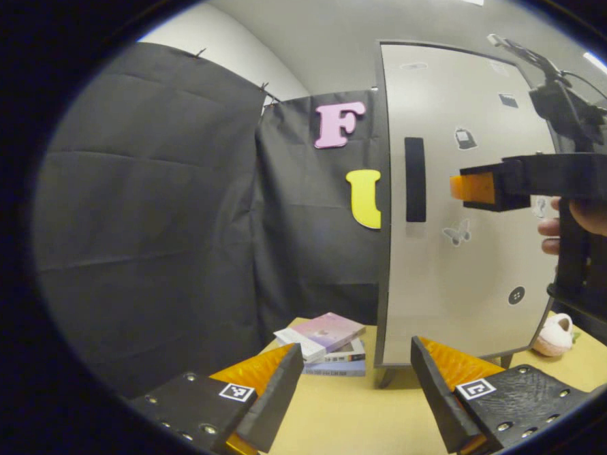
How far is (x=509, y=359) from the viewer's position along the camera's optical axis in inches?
9.70

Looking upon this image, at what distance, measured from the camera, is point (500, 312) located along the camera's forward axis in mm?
258

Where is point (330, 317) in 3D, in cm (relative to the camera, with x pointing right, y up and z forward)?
(8.0, -35.4, 69.7)

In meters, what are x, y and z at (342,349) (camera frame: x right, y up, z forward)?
(0.091, -0.394, 0.522)

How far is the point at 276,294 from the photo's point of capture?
3.478ft

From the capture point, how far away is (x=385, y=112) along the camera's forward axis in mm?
326

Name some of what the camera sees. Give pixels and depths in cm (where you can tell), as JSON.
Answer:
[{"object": "wooden table", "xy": [352, 417]}, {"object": "pale cabinet door", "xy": [460, 268], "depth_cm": 28.8}, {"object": "pink plush toy", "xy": [555, 336]}]

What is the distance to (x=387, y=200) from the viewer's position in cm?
33.5

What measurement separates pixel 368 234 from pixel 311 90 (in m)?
2.569

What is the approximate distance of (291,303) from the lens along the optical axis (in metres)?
1.045

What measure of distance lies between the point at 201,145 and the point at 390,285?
94.5cm

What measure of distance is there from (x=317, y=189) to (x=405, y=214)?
747 millimetres

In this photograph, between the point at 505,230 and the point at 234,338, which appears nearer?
the point at 505,230

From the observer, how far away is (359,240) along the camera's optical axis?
0.953 m

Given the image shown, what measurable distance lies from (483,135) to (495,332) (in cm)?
44.8

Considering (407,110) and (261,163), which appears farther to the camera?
(261,163)

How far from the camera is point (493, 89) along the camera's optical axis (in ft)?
0.756

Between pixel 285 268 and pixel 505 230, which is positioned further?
pixel 285 268
